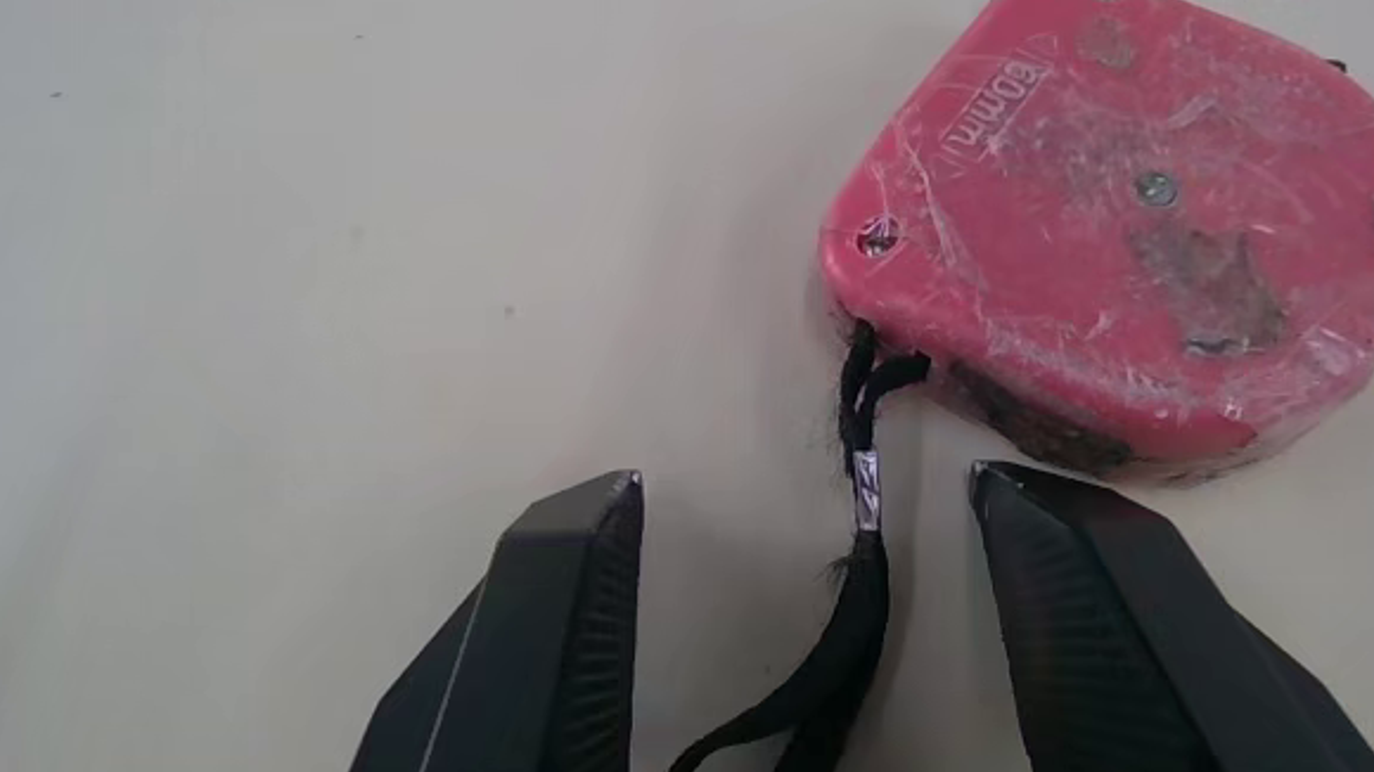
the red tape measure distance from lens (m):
0.101
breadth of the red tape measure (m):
0.056
